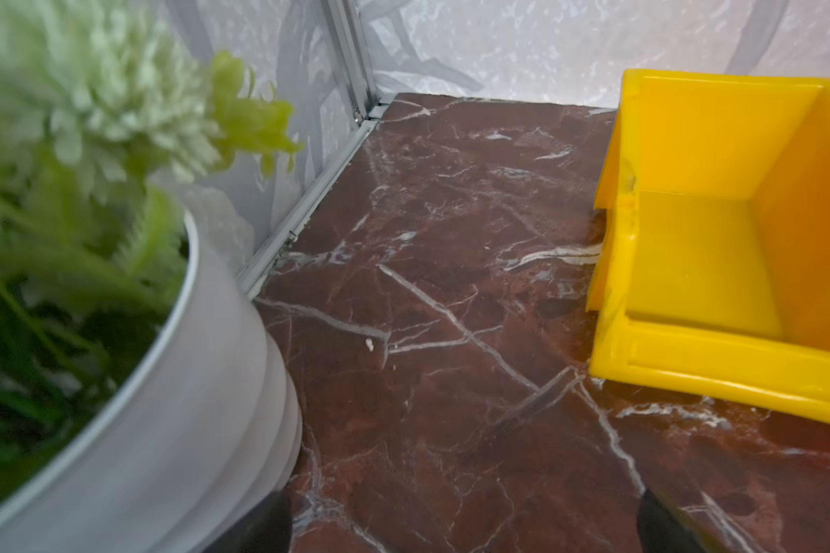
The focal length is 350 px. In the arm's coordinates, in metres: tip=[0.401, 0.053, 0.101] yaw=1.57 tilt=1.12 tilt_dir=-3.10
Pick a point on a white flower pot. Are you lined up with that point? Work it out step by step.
White flower pot: at (189, 445)
Going straight down, the gripper lands at: (475, 548)
Gap right in the picture: about -0.080 m
Gap up in the picture: about 0.018 m
Picture right, in the arm's axes = (cos(yaw), sin(yaw)) = (cos(1.57), sin(1.57)) = (0.001, 1.000)
Picture up, in the arm's axes = (-sin(yaw), cos(yaw)) = (-1.000, 0.001)
Move = gap right * picture right + gap up * picture up = -0.080 * (0.001, 1.000) + 0.018 * (-1.000, 0.001) = (-0.018, -0.080) m
Goal = tip + move = (0.401, 0.053) + (-0.018, -0.080) = (0.383, -0.027) m
Distance to move = sqrt((-0.018)^2 + (-0.080)^2) = 0.082 m
Lined up (within 0.02 m)? 0.082 >= 0.02, so no
